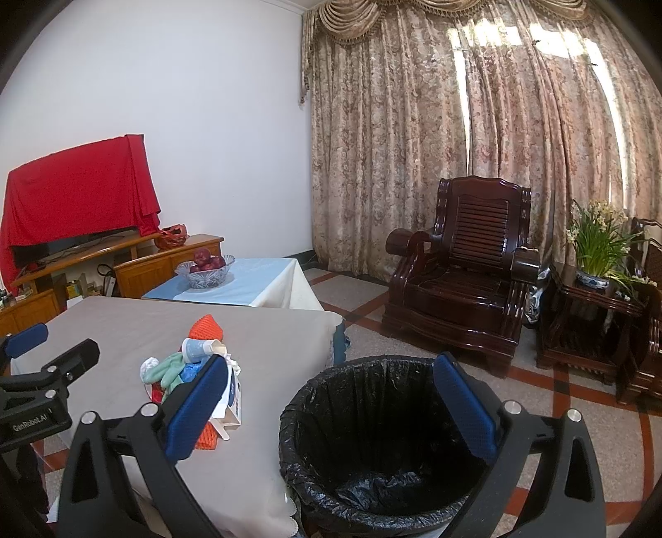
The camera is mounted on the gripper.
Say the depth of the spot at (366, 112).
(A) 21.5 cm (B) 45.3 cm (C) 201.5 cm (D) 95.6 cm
(C)
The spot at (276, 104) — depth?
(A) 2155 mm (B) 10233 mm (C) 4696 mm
(A)
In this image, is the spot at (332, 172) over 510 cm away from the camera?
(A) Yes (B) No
(B)
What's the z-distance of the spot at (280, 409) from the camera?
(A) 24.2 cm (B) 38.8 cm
(B)
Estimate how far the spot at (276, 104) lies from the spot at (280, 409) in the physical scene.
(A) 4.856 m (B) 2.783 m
(B)
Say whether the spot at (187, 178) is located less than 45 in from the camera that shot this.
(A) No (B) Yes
(A)
